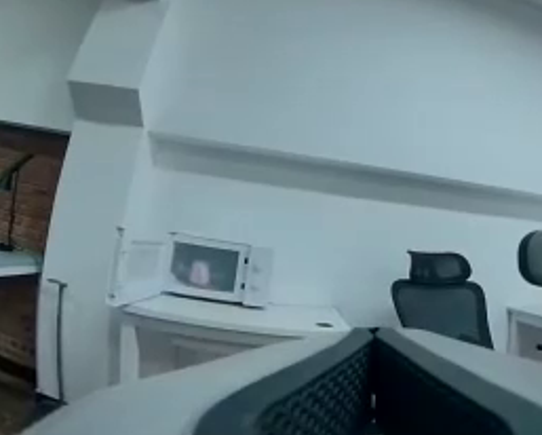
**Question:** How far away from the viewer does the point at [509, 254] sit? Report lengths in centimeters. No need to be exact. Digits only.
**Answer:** 163

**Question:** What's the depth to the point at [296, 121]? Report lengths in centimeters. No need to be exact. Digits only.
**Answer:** 163

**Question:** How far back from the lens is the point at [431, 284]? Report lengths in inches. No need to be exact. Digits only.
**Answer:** 52

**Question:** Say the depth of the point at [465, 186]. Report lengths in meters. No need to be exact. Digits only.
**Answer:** 1.63

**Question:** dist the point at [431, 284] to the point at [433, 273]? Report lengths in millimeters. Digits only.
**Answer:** 57

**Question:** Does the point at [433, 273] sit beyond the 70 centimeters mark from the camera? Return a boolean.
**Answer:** true

